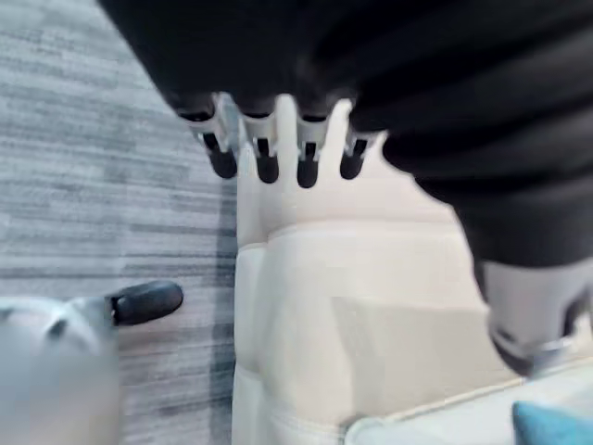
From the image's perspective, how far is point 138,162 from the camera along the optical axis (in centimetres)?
54.6

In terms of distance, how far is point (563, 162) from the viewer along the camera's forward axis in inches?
2.74

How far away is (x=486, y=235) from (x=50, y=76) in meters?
0.73

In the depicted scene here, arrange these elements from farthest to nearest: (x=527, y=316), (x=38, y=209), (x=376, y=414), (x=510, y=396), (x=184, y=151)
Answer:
(x=184, y=151), (x=38, y=209), (x=510, y=396), (x=376, y=414), (x=527, y=316)

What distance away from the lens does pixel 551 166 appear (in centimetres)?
7.1

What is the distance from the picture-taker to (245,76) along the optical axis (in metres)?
0.08

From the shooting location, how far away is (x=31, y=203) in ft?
1.54

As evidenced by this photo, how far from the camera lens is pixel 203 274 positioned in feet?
1.85

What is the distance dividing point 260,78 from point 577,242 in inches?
4.20

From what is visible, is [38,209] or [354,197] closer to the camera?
[354,197]

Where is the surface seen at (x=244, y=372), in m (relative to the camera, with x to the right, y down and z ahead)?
(-0.084, 0.198, 0.395)

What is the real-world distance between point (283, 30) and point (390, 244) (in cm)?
25.5

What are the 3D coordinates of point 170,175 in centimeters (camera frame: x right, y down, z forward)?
(-27.0, -11.3, 56.6)

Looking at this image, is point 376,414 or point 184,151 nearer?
point 376,414

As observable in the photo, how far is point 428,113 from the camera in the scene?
70 millimetres

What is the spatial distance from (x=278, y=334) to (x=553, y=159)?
26.6 cm

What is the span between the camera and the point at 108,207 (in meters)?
0.52

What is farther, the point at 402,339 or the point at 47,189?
the point at 47,189

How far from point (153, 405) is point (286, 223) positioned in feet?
1.47

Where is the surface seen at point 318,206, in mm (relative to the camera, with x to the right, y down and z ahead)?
(15, -26, 286)

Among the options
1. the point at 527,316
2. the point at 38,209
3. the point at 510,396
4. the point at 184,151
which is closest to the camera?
the point at 527,316

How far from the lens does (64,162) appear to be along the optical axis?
499 millimetres

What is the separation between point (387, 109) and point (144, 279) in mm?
564
